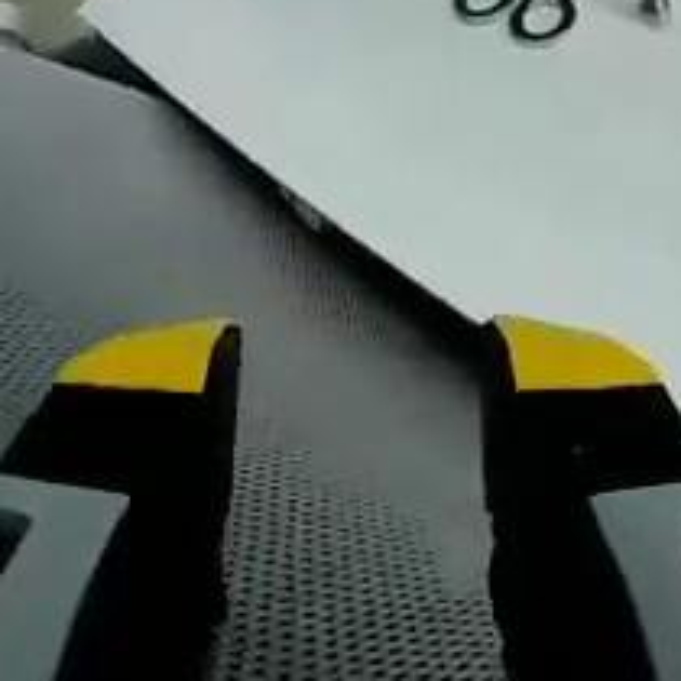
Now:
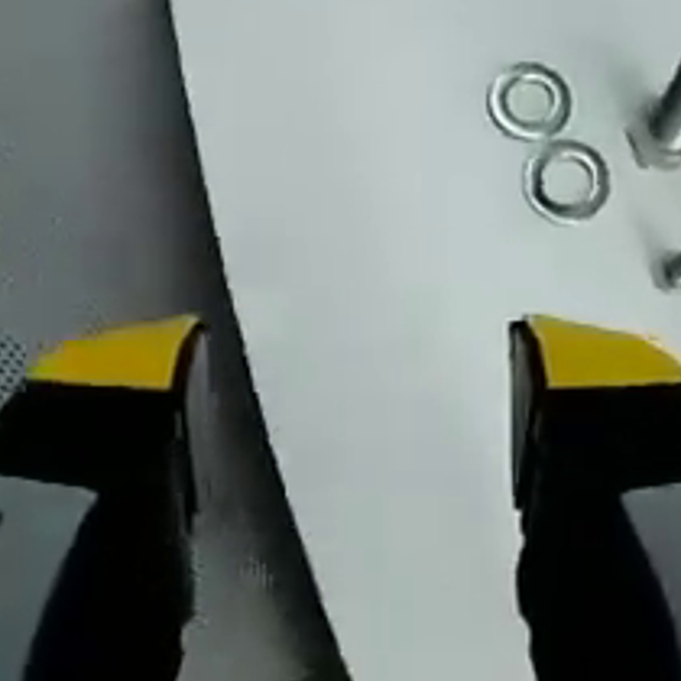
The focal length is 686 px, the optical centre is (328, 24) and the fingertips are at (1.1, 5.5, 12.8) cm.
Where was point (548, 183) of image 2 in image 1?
[529, 27]
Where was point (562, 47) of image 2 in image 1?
out of view
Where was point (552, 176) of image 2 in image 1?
[530, 22]
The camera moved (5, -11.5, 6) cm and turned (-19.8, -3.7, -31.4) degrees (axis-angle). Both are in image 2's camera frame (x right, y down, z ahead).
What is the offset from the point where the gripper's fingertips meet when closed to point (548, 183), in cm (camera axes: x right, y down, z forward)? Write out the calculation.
Match in image 1: (529, 27)
Lens distortion: large, but it mostly cancels out here
Corrected for the turn = (529, 27) rotated by (19.8, 3.7, 31.4) degrees = (616, -83)
Disparity in y = -83 - 183 = -266 px
Pixels from centre = -83 - 24 = -107 px
Depth = (focal length * move down - pixels from centre * move ahead) / disparity = (686 * (-11.5) - (-107) * 6) / (-266) = (-7889 - (-642)) / (-266) = -7247 / (-266) = 27.2 cm
Right of the camera: about 9.3 cm
Down from the camera: about 6.7 cm
Offset = (right, down, depth) - fingertips = (9.3, 6.7, 27.2) - (1.1, 5.5, 12.8) = (8.2, 1.2, 14.4) cm
Is that point where the fingertips would close? no
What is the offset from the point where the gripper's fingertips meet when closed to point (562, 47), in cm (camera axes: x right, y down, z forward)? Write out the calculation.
Match in image 1: out of view, so can't triangulate
Estimated depth: about 30.4 cm
Right of the camera: about 10.8 cm
Down from the camera: about 1.1 cm
Offset = (right, down, depth) - fingertips = (10.8, 1.1, 30.4) - (1.1, 5.5, 12.8) = (9.7, -4.4, 17.6) cm
Is that point where the fingertips would close? no
